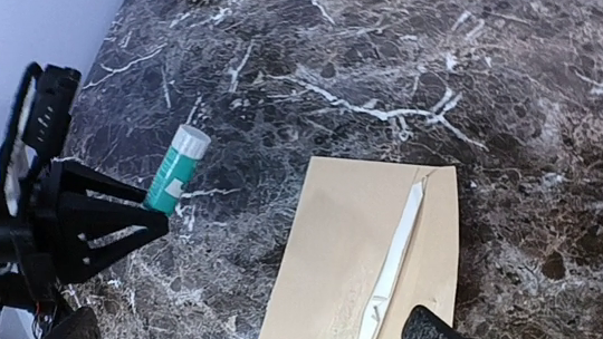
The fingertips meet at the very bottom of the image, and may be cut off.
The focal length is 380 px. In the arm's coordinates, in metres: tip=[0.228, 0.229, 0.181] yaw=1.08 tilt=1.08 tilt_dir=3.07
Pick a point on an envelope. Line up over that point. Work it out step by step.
Envelope: pixel (345, 293)
Going straight down, the gripper lands at: (415, 318)
Offset right in the image ~ -0.048 m
Offset up in the image ~ 0.023 m
Image right, in the arm's axes = (cos(yaw), sin(yaw)) = (cos(1.08), sin(1.08)) = (0.471, 0.882)
Image up, in the arm's axes = (-sin(yaw), cos(yaw)) = (-0.882, 0.471)
Move = offset right * image right + offset up * image up = -0.048 * (0.471, 0.882) + 0.023 * (-0.882, 0.471) = (-0.043, -0.032) m
Goal = tip + move = (0.228, 0.229) + (-0.043, -0.032) = (0.185, 0.197) m
Distance to move = sqrt((-0.043)**2 + (-0.032)**2) = 0.054 m
Lined up to begin with (within 0.02 m)? 0.054 >= 0.02, so no
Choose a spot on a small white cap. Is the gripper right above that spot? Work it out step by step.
Small white cap: pixel (189, 142)
Going straight down, the gripper lands at: (415, 318)
Offset right in the image ~ -0.105 m
Offset up in the image ~ 0.120 m
Image right, in the arm's axes = (cos(yaw), sin(yaw)) = (cos(1.08), sin(1.08)) = (0.471, 0.882)
Image up, in the arm's axes = (-sin(yaw), cos(yaw)) = (-0.882, 0.471)
Move = offset right * image right + offset up * image up = -0.105 * (0.471, 0.882) + 0.120 * (-0.882, 0.471) = (-0.155, -0.036) m
Goal = tip + move = (0.228, 0.229) + (-0.155, -0.036) = (0.073, 0.193) m
Distance to move = sqrt((-0.155)**2 + (-0.036)**2) = 0.159 m
Lined up (within 0.02 m)? 0.159 >= 0.02, so no
